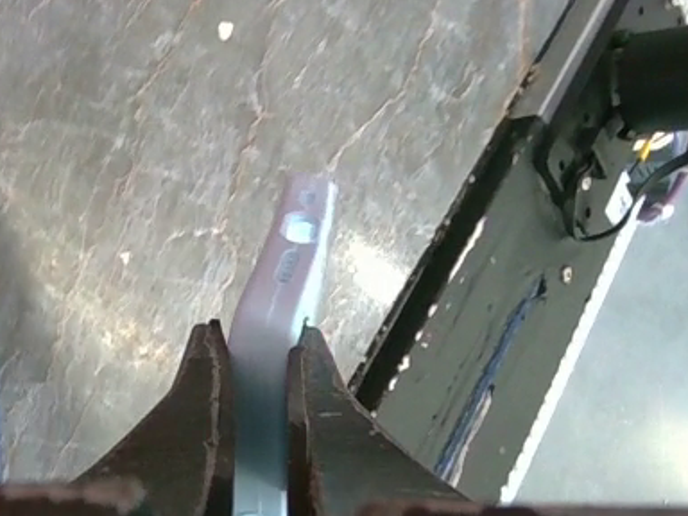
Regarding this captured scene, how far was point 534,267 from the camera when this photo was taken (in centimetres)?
45.3

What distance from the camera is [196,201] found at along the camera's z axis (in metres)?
0.293

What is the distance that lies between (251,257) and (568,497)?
28.6cm

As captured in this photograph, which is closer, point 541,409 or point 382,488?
point 382,488

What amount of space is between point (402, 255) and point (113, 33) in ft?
0.573

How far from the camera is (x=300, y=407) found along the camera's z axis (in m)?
0.101

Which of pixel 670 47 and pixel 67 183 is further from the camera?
pixel 670 47

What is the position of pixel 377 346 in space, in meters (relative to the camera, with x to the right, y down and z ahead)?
(0.015, 0.042, 0.374)

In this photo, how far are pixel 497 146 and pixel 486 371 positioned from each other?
124mm

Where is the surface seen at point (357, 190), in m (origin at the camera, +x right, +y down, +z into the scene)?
(0.005, -0.031, 0.355)

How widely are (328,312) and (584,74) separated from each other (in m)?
0.238

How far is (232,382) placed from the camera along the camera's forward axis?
112mm

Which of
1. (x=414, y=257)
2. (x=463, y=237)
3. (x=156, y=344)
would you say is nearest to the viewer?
(x=156, y=344)

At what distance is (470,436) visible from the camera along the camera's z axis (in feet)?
1.352

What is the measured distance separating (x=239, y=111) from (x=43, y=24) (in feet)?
0.276

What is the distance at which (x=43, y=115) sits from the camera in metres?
0.249

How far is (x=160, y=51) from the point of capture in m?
0.280

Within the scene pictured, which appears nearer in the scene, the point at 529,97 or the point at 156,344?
the point at 156,344

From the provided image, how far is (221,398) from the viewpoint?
10.3cm

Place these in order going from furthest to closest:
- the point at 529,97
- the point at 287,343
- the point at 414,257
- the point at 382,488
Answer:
the point at 529,97
the point at 414,257
the point at 287,343
the point at 382,488

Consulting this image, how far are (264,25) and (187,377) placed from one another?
232mm

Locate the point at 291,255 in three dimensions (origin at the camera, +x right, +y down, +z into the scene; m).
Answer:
(-0.010, 0.000, 0.141)

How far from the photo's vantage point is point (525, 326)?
44.8cm
